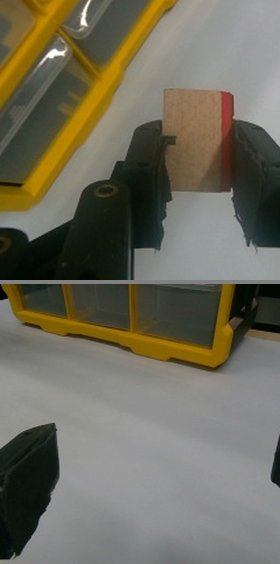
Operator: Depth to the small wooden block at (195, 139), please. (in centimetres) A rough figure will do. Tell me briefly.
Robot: It's 9 cm away.
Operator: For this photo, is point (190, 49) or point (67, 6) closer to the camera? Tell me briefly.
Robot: Point (67, 6) is nearer.
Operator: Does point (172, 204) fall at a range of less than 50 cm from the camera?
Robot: yep
